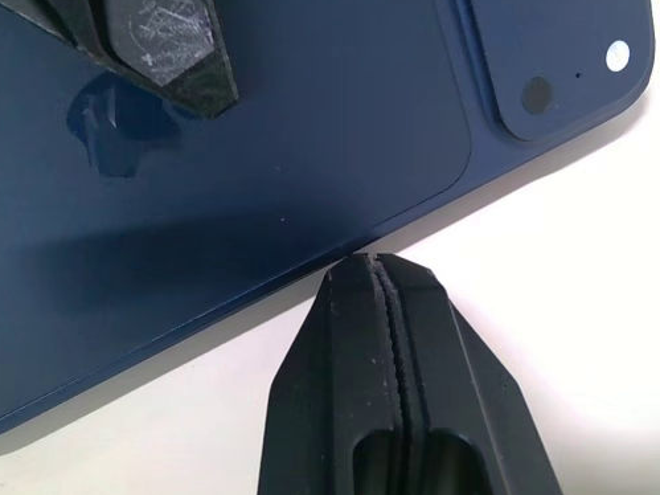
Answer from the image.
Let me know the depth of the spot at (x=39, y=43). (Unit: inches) 3.0 in
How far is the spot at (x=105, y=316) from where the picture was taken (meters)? 0.094 m
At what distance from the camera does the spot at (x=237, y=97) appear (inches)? 3.2 in
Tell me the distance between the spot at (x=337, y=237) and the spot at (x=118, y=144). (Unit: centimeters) 4.2 cm
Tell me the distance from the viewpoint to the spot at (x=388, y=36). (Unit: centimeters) 9.4 cm
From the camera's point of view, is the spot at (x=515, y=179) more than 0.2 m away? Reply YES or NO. NO
